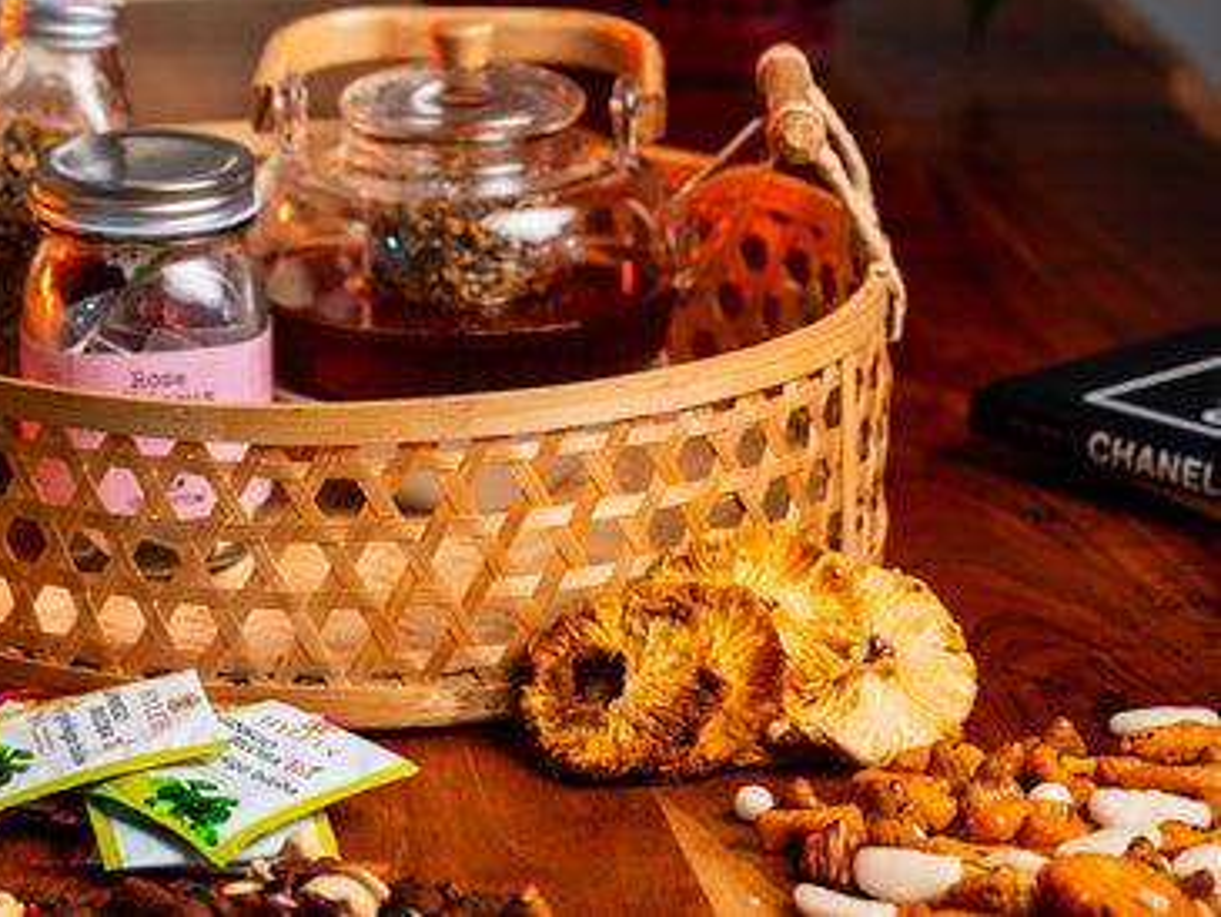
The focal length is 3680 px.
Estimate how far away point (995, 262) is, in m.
1.58
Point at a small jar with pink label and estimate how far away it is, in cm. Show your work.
Pixel: (148, 292)
Endpoints: (138, 132), (162, 560)
Size in pixels = √((162 − 138)² + (560 − 132)²) = 429 px
Real size ≈ 13.3 cm
Distance from the camera = focal length × real size / size in pixels = 3680 × 13.3 / 429 = 114.1 cm
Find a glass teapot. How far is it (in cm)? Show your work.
Pixel: (463, 205)
Endpoints: (259, 219), (660, 192)
Size in pixels = √((660 − 259)² + (219 − 192)²) = 402 px
Real size ≈ 13.5 cm
Distance from the camera = focal length × real size / size in pixels = 3680 × 13.5 / 402 = 123.6 cm
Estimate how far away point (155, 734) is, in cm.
103.0
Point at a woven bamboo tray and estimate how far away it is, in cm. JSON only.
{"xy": [356, 483], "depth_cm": 109.6}
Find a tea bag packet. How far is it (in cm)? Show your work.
Pixel: (255, 778)
Endpoints: (91, 794), (413, 764)
Size in pixels = √((413 − 91)² + (794 − 764)²) = 323 px
Real size ≈ 9.0 cm
Distance from the camera = focal length × real size / size in pixels = 3680 × 9.0 / 323 = 102.5 cm
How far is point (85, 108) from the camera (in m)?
1.28
